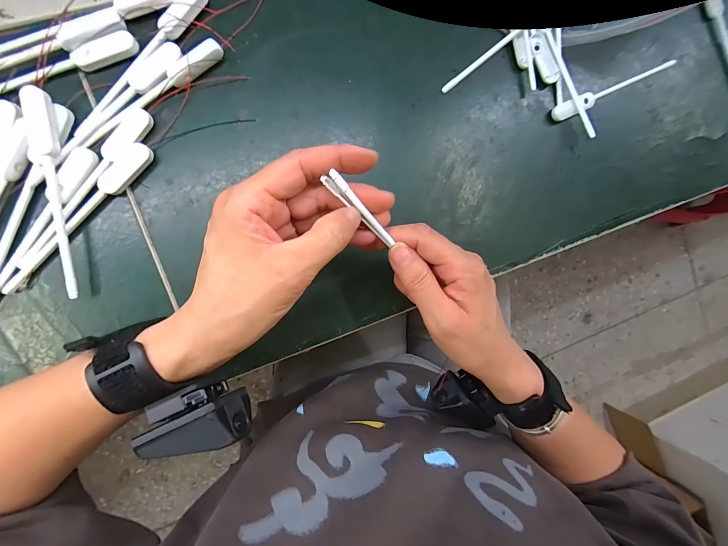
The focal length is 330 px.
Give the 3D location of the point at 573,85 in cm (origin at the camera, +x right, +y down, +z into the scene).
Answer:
(19.0, -17.1, 29.7)

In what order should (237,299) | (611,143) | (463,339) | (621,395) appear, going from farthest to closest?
(621,395) → (611,143) → (463,339) → (237,299)

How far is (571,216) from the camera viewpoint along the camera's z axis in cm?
31.0

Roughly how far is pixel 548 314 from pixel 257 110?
1147mm

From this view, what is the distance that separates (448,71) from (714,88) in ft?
0.924

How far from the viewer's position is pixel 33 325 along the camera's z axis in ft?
0.809

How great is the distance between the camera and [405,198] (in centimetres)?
29.6

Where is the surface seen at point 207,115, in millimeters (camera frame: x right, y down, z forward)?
(-125, -126, 262)

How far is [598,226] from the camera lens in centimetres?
31.4

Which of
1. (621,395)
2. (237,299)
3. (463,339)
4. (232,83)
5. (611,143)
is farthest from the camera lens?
(621,395)

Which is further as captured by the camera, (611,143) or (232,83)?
(611,143)

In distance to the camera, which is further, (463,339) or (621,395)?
(621,395)

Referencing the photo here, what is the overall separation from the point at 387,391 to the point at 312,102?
29.3 centimetres

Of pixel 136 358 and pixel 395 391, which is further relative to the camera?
pixel 395 391

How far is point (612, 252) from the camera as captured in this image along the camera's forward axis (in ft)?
3.745

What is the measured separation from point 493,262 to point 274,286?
0.705 ft

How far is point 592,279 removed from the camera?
1.128 meters

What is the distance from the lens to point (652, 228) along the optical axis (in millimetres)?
1140

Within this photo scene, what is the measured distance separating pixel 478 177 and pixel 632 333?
123.0cm

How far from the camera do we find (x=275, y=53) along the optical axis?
26.4 cm

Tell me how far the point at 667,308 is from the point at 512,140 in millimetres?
1312

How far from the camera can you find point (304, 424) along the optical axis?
0.293m

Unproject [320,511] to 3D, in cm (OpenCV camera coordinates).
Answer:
(-2.8, 15.6, 21.4)
